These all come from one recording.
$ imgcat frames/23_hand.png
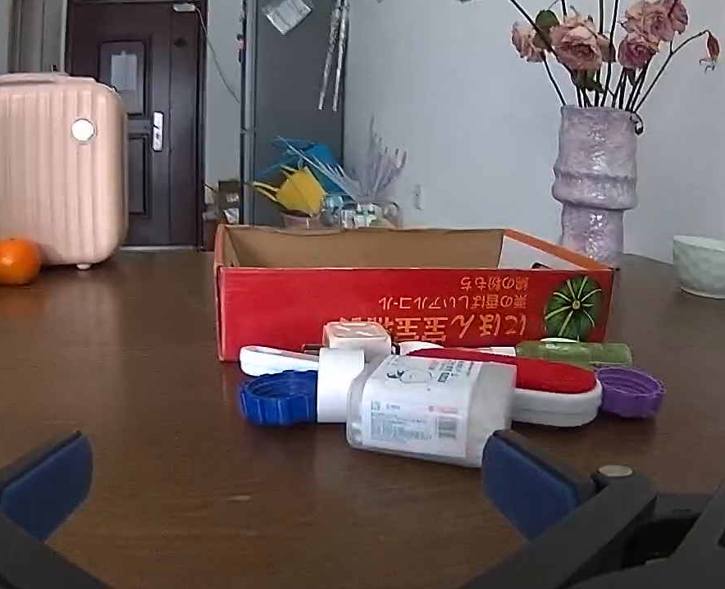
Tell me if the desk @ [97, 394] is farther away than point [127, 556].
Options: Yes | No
Yes

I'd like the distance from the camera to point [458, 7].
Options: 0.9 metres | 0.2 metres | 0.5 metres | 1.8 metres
1.8 metres

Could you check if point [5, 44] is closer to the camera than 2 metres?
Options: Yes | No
No

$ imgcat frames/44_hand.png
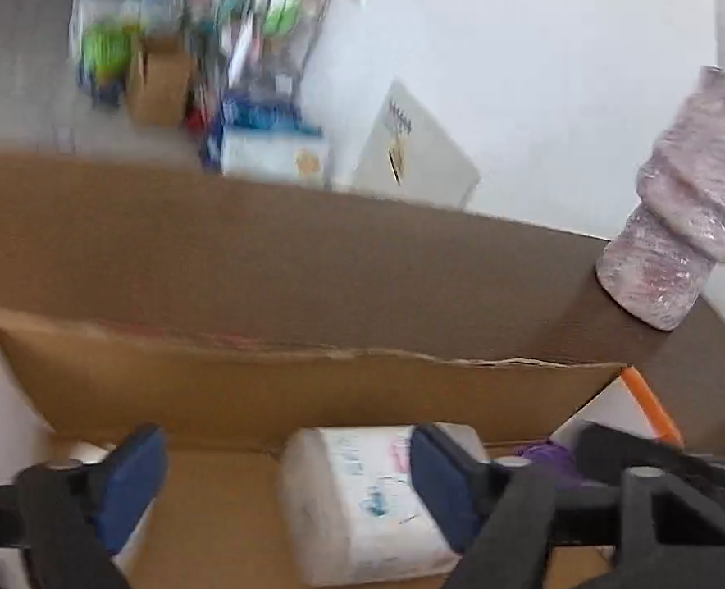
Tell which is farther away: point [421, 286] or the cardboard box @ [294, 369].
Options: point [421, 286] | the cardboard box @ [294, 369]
point [421, 286]

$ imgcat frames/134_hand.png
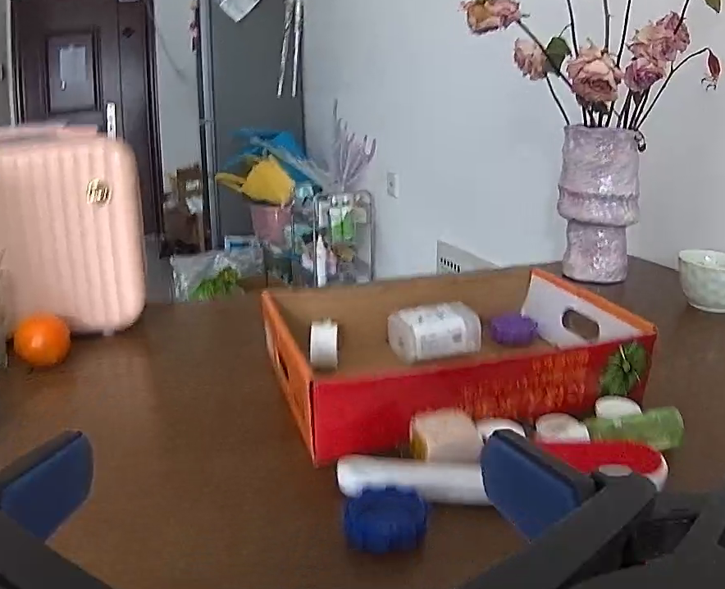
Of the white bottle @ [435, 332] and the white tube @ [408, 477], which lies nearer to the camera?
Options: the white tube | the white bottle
the white tube

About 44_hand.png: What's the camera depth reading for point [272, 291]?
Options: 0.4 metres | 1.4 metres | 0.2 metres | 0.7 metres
0.4 metres

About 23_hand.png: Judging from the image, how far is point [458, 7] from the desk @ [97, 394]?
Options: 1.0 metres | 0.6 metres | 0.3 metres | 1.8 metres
1.8 metres

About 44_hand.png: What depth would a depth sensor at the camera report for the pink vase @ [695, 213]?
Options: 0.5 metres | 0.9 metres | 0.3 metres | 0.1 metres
0.5 metres

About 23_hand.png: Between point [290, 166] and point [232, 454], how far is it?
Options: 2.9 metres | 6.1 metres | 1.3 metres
2.9 metres

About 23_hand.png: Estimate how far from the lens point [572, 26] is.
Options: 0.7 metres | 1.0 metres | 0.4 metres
0.7 metres

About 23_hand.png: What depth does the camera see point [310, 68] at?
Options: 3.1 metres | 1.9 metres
3.1 metres

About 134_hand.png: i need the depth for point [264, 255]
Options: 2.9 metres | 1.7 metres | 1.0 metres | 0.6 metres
2.9 metres

